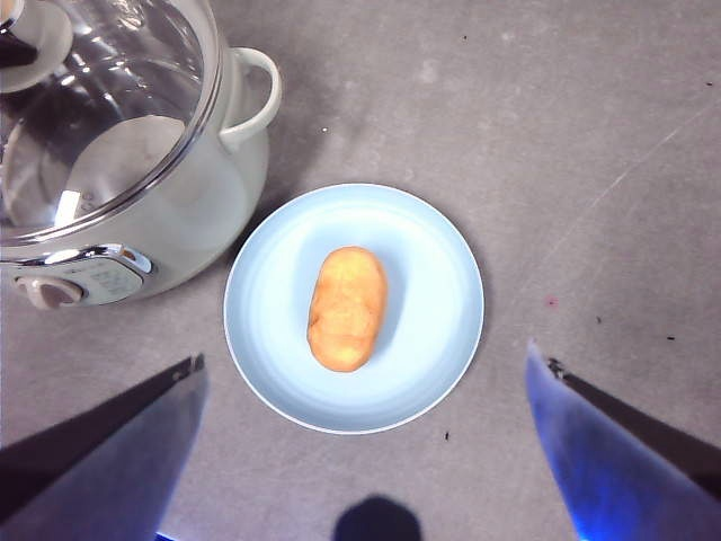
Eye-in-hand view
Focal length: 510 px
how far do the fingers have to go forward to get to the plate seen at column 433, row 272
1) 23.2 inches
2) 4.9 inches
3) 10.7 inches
3

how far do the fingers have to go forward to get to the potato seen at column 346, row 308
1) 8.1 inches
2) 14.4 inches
1

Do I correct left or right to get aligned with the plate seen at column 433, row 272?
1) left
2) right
2

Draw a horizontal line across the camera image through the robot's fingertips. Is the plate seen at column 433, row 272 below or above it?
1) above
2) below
1

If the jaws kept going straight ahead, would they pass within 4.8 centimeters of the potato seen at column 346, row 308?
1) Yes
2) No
2

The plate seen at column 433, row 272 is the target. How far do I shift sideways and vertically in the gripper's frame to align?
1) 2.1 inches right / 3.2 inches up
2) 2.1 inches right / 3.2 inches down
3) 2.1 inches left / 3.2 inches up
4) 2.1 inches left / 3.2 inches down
2

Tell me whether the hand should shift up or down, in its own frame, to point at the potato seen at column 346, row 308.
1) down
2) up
1

